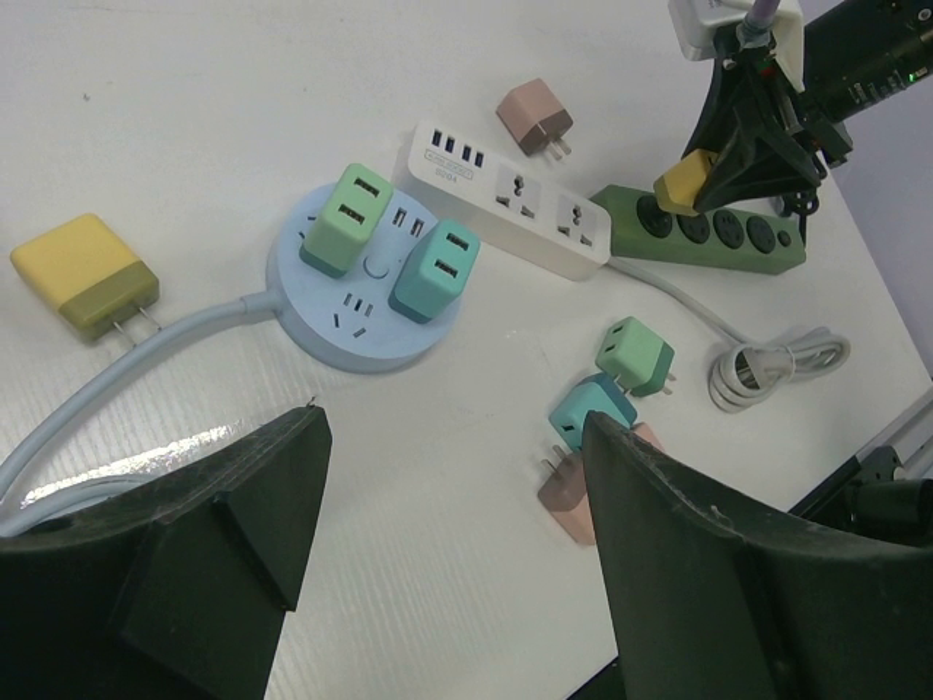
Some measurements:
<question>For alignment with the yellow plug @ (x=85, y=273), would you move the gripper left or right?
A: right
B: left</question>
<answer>B</answer>
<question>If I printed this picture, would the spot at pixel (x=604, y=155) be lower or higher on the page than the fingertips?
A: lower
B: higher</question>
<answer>B</answer>
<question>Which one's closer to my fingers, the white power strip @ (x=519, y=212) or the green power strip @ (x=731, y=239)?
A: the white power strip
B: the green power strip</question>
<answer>A</answer>
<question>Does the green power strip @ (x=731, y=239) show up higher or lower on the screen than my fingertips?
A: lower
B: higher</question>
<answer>B</answer>
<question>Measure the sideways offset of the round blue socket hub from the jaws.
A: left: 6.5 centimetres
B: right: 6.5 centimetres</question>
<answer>A</answer>
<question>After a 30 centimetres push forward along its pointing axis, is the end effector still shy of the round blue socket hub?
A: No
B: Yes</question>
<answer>A</answer>
